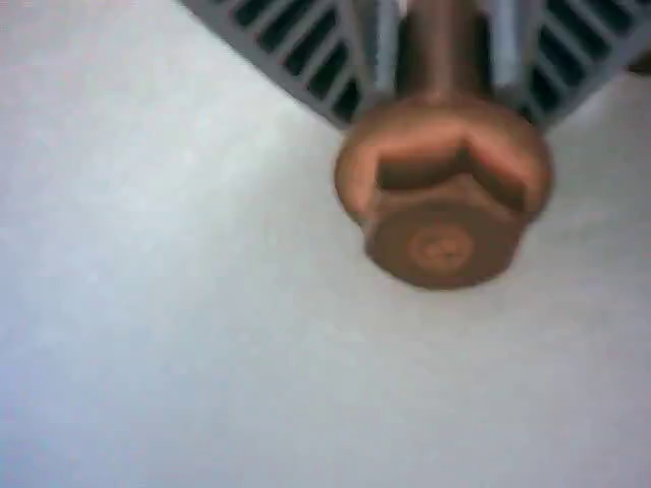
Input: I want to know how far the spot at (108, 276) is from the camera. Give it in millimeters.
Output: About 141 millimeters.
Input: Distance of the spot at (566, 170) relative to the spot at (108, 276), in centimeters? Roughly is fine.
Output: About 13 centimeters.
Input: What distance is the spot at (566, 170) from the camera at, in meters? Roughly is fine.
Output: About 0.11 meters.
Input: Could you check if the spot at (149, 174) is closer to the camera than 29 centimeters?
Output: Yes.
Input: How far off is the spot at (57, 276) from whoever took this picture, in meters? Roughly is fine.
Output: About 0.14 meters.
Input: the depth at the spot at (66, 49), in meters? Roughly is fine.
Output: About 0.11 meters.
